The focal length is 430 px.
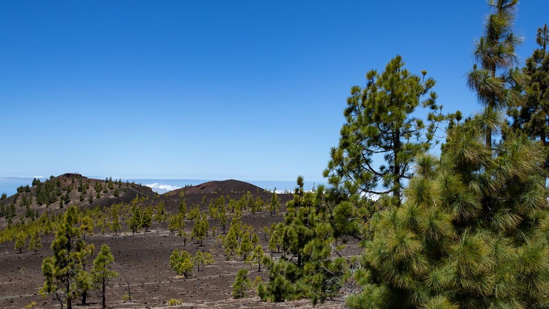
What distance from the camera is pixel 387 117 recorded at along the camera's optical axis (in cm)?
1236

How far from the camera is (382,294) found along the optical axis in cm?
833

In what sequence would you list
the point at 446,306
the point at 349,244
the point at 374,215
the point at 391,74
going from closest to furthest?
1. the point at 446,306
2. the point at 374,215
3. the point at 391,74
4. the point at 349,244

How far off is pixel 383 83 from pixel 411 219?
19.6ft

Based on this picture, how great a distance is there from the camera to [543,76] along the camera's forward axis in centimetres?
1693

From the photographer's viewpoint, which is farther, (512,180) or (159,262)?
(159,262)

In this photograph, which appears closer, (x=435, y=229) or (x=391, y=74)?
(x=435, y=229)

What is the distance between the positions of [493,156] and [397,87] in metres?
4.66

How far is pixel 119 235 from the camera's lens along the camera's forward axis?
2846 inches

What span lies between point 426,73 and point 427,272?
7003mm

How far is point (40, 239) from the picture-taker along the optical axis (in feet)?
211

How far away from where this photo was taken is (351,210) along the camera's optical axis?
12.8 metres

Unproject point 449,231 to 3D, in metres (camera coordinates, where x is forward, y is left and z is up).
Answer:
(7.68, -3.13, -1.38)

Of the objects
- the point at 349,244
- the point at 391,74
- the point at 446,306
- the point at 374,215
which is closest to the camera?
the point at 446,306

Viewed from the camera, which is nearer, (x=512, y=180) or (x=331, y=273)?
(x=512, y=180)

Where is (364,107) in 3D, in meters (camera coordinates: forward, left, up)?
(13.10, -2.72, 1.41)

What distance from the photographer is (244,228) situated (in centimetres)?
5949

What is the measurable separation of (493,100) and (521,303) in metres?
4.09

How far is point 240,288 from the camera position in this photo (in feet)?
84.9

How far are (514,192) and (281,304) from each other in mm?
16337

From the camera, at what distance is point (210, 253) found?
5233 centimetres

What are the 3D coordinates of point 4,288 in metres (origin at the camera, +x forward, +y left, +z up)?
(37.18, 23.04, -11.39)

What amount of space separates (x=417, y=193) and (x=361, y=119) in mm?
5143
